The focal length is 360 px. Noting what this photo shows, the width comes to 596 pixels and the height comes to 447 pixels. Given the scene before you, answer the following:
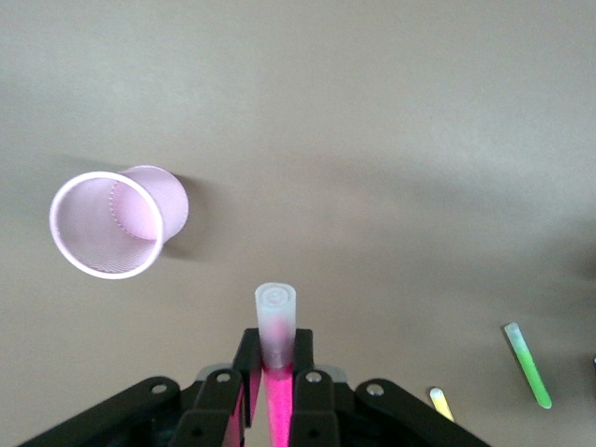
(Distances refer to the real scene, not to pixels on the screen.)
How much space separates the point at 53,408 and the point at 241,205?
1.145 ft

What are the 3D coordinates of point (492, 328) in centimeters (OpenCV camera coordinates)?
(23.8, 12.9, 43.9)

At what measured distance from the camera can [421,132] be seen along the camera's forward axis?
377 millimetres

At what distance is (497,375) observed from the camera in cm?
45.6

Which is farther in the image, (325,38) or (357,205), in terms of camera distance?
(357,205)

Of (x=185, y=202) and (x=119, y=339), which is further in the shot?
(x=119, y=339)

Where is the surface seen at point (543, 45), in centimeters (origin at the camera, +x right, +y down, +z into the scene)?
(24.5, -17.8, 36.0)

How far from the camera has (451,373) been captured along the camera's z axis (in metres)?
0.453

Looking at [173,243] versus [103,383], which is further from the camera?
[103,383]

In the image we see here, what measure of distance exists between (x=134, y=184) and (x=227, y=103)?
132 millimetres

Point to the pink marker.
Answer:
(275, 329)

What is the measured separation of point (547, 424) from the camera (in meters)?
0.478

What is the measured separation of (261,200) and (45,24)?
0.259 meters

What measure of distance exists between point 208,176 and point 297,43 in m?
0.159

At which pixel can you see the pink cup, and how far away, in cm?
(108,225), 36.5 cm

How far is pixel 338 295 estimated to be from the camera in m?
0.420

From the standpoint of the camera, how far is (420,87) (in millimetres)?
366

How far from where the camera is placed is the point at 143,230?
386 mm

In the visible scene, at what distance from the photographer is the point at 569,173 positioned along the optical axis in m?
0.393
